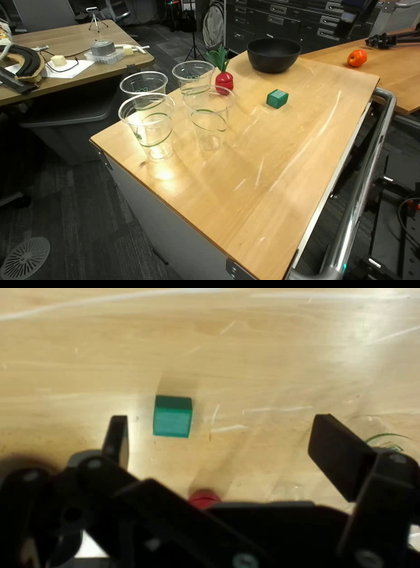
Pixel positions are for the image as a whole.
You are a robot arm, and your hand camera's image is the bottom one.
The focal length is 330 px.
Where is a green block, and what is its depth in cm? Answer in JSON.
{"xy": [172, 421], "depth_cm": 34.0}
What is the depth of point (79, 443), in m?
0.399
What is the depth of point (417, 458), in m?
0.403
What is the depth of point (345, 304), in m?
0.309
